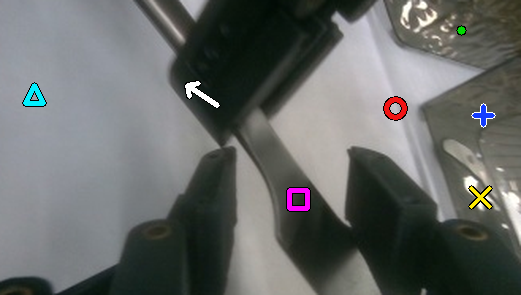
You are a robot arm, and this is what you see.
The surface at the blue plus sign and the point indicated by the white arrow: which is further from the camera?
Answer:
the surface at the blue plus sign
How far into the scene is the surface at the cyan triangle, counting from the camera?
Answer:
11.6 centimetres
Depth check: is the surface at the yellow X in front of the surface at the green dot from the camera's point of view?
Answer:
yes
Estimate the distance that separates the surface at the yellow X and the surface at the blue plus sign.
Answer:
5.0 centimetres
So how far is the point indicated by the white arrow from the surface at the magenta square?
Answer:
4.4 centimetres
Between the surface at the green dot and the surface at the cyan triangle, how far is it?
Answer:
27.6 centimetres
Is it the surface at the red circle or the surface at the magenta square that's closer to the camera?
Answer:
the surface at the magenta square
